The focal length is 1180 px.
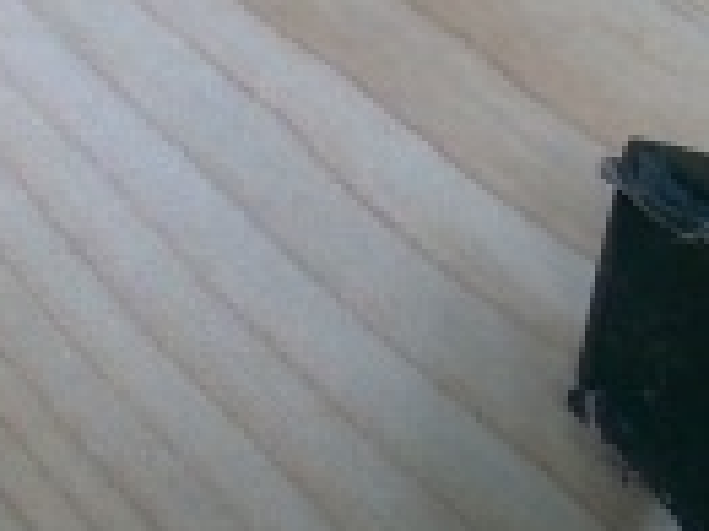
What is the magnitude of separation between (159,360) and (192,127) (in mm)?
24

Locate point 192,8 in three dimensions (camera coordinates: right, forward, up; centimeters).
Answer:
(-1.7, 12.2, 2.7)

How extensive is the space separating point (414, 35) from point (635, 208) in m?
0.043

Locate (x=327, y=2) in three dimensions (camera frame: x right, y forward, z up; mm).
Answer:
(-3, 125, 28)

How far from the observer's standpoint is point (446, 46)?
4.93 inches

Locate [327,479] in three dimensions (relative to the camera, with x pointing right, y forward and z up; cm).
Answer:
(-0.3, 10.5, -1.8)

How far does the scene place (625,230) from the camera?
0.090 metres

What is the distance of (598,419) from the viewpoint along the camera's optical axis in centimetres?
10.9

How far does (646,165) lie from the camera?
88 mm

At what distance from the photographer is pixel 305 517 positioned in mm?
103

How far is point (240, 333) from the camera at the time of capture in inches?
4.26

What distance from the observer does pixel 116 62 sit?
0.117 m

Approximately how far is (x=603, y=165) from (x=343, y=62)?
0.087 feet

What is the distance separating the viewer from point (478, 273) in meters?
0.115

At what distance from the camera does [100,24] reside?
0.389ft
